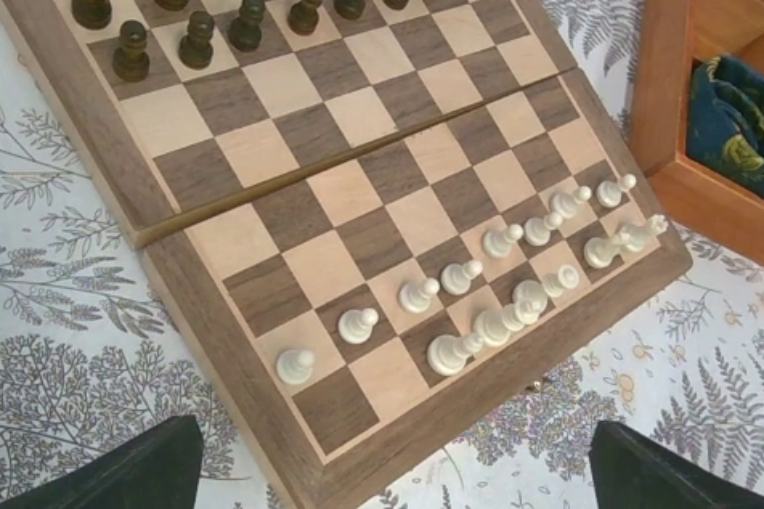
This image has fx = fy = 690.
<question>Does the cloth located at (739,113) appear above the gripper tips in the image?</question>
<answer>Yes</answer>
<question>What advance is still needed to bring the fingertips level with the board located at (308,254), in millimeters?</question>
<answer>Approx. 160 mm</answer>
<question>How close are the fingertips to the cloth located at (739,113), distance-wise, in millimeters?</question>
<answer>Approx. 389 mm</answer>
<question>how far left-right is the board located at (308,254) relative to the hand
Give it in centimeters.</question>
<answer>Left by 4.5 cm</answer>
